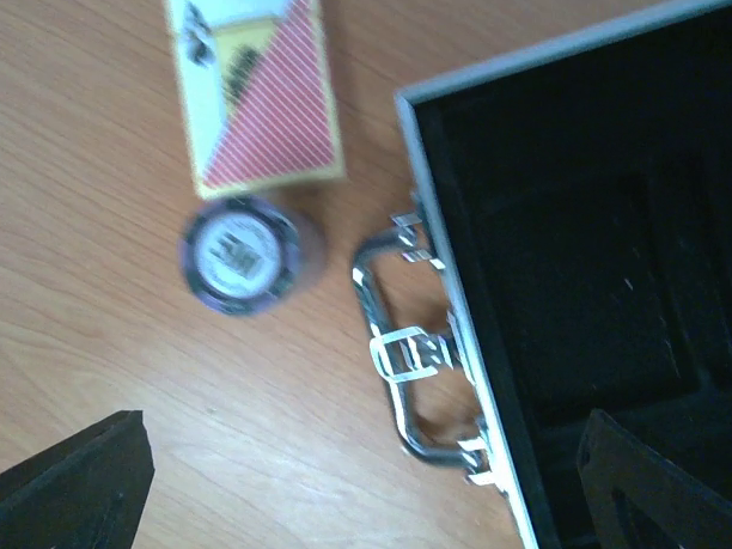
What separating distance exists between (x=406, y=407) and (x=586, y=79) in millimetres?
155

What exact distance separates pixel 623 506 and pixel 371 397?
147 millimetres

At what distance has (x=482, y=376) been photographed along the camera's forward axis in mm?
183

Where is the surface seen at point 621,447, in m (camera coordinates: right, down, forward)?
(0.044, 0.030, 0.080)

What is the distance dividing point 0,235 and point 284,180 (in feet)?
0.50

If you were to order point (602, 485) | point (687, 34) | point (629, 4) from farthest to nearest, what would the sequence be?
1. point (629, 4)
2. point (687, 34)
3. point (602, 485)

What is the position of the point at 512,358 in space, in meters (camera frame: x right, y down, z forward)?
(0.059, 0.034, 0.190)

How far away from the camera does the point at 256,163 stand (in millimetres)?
199

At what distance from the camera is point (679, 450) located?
196 millimetres

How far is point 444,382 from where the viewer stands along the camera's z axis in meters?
0.22

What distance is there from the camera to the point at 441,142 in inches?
7.17

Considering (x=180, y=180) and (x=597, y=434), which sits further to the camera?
(x=180, y=180)

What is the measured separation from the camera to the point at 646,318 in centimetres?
20.0

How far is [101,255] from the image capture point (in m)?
0.23

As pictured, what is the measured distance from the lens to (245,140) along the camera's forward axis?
19.9cm

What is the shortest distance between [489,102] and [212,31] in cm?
12.1

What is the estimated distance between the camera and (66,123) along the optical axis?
0.22m

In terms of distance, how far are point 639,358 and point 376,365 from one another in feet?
0.37

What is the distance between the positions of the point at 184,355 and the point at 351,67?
0.16m

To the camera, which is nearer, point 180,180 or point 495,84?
point 495,84

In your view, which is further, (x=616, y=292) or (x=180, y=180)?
(x=180, y=180)

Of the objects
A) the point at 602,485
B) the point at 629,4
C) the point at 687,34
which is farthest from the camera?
the point at 629,4

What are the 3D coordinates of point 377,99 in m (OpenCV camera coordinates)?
(0.005, -0.080, 0.215)
